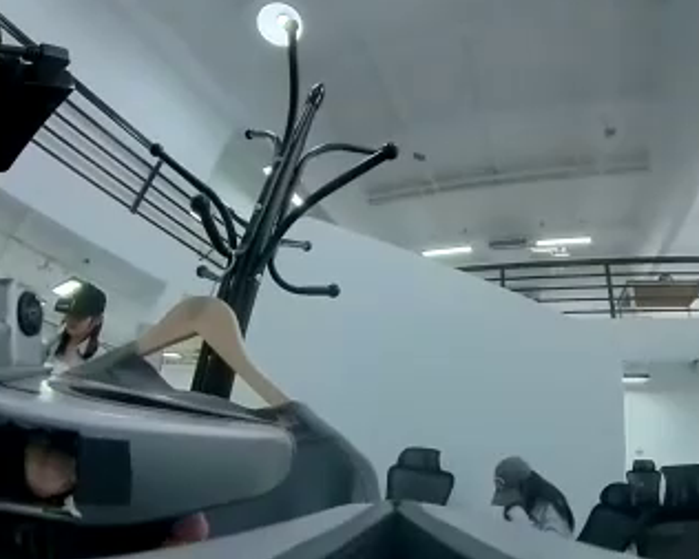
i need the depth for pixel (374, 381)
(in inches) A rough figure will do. around 96 inches
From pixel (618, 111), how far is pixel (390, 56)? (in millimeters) around 3226 millimeters
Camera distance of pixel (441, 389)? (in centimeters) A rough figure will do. around 224 centimeters
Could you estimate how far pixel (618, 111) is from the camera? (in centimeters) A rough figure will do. around 364 centimeters
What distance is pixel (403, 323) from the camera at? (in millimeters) around 2657 millimeters
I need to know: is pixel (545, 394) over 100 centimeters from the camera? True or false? true
